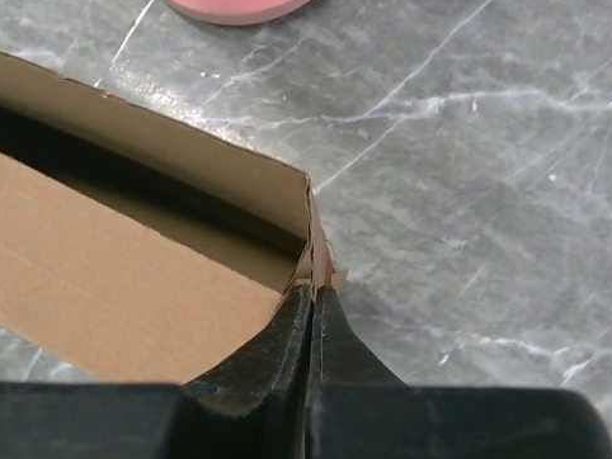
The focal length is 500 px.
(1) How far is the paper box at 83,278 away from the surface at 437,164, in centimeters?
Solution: Straight line: 26.2 centimeters.
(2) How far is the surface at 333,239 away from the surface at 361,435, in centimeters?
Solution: Straight line: 33.9 centimeters.
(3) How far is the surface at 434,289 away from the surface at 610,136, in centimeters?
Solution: Straight line: 17.0 centimeters.
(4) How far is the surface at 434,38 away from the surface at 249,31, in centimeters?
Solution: Straight line: 14.2 centimeters.
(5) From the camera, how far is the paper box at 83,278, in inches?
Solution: Roughly 7.2 inches from the viewpoint.
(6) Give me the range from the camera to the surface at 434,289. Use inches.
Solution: The depth is 14.1 inches.
